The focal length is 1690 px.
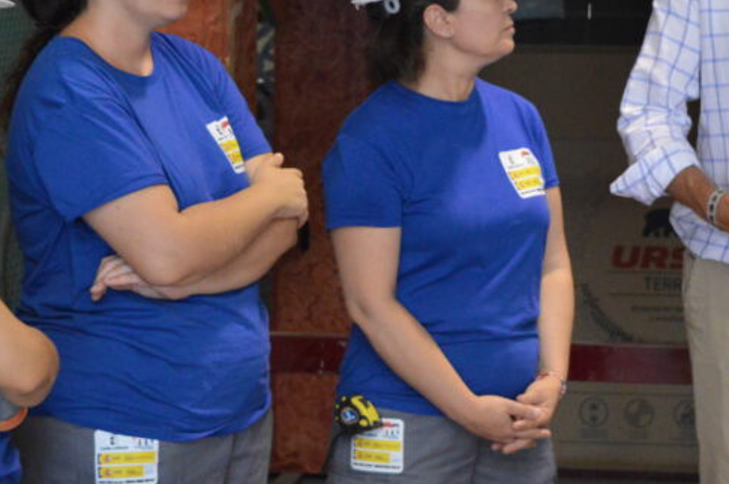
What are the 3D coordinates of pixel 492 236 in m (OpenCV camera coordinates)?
(0.22, -0.01, 2.95)

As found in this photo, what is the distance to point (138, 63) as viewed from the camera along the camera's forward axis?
2818 mm

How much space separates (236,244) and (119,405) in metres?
0.31

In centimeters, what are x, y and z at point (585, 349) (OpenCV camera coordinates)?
(52, 25, 395)

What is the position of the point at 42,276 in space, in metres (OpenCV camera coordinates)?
(-0.53, 0.06, 2.80)

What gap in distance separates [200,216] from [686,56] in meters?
1.16

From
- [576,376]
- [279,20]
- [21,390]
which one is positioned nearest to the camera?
[21,390]

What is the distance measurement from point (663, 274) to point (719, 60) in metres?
2.34

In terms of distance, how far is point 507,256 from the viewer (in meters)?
2.99

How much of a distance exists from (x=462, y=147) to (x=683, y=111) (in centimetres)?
66

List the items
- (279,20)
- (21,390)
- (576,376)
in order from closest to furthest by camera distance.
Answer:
(21,390) → (576,376) → (279,20)

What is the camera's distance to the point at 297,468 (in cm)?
557

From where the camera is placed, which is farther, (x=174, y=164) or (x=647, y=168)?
(x=647, y=168)

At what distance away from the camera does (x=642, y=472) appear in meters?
5.57

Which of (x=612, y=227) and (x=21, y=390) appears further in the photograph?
(x=612, y=227)

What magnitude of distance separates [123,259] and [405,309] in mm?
536

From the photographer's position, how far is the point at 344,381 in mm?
3077

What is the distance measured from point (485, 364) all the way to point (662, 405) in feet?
8.58

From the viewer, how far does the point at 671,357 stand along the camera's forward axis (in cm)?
386

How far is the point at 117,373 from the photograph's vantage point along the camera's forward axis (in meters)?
2.73

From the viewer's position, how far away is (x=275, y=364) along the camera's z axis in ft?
13.5

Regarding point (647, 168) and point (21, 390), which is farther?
point (647, 168)

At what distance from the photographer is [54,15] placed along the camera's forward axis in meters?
2.85
